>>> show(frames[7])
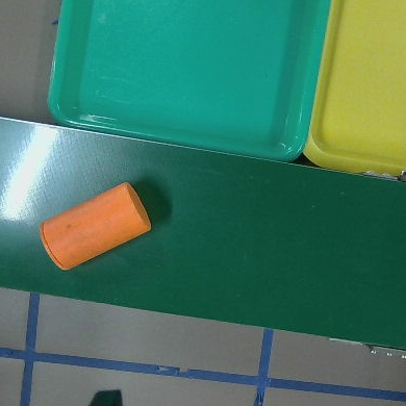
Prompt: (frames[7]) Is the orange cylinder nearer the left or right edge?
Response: left

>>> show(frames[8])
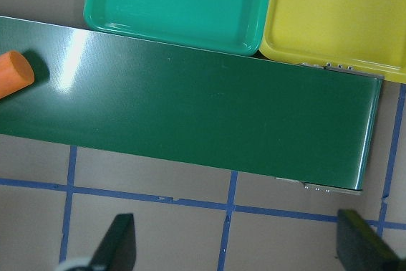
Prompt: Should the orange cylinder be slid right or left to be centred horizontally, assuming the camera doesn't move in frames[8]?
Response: right

